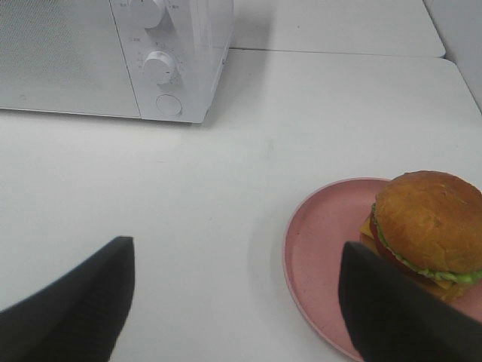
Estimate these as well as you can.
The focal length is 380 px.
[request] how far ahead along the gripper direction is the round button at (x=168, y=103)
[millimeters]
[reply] 413 millimeters
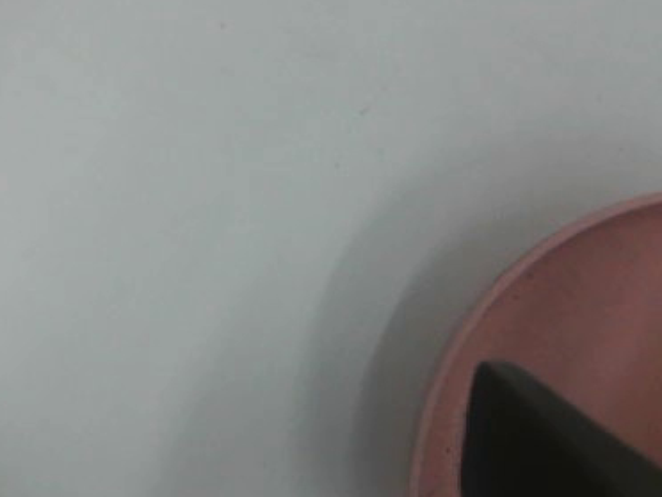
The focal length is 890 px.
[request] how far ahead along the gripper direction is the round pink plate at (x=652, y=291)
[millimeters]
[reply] 166 millimeters
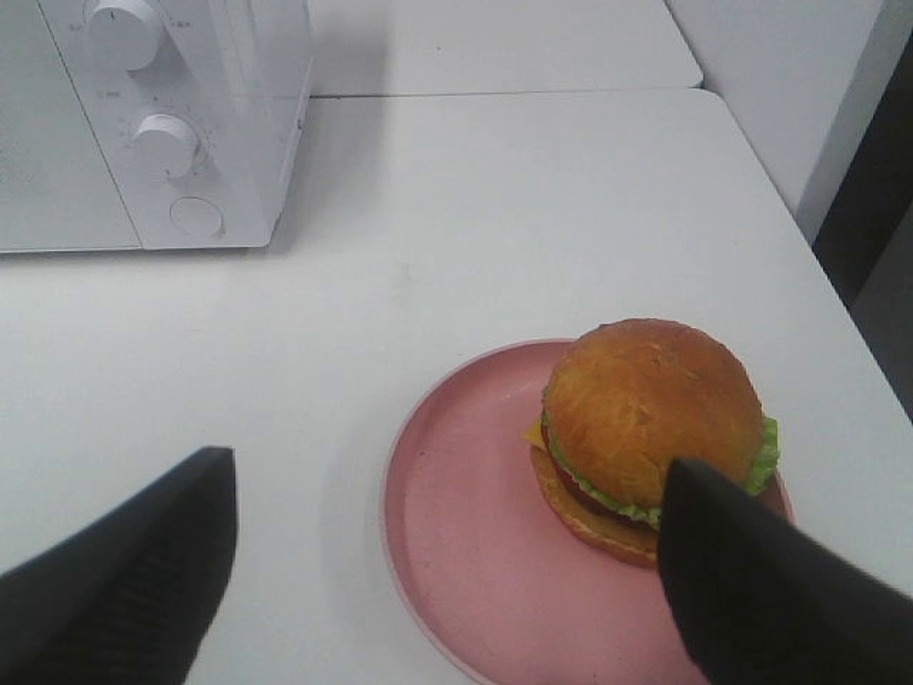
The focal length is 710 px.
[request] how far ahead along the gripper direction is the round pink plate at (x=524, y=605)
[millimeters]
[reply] 175 millimeters
